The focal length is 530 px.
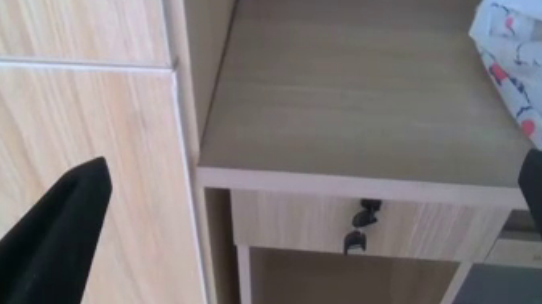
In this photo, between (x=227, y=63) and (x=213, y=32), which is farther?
(x=227, y=63)

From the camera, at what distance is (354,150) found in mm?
522

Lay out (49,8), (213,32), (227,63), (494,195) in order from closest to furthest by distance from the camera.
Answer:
1. (49,8)
2. (494,195)
3. (213,32)
4. (227,63)

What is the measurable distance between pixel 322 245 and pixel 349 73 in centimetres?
19.7

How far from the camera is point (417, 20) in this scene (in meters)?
0.684

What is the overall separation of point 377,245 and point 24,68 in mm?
391

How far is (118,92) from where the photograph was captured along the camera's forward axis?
0.444 metres

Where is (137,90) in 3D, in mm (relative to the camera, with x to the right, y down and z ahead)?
(-111, -49, 441)

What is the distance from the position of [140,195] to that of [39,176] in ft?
0.331

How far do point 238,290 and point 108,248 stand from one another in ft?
0.960

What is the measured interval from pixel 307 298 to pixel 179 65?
69.4 centimetres

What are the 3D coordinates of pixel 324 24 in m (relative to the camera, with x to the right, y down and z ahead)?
(0.065, -0.155, 0.671)

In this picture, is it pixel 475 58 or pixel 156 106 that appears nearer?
pixel 156 106

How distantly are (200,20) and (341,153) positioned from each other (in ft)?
0.596

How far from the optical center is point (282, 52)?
2.067 feet

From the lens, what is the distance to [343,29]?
2.178 ft

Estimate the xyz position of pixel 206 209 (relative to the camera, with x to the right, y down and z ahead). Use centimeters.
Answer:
(-6.9, 6.3, 55.4)

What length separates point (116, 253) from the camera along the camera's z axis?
23.89 inches

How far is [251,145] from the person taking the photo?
524mm

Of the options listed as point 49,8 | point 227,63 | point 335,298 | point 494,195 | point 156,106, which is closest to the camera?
point 49,8

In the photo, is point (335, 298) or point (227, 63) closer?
point (227, 63)

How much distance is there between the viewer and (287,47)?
0.638 m

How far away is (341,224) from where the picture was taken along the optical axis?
0.557 meters
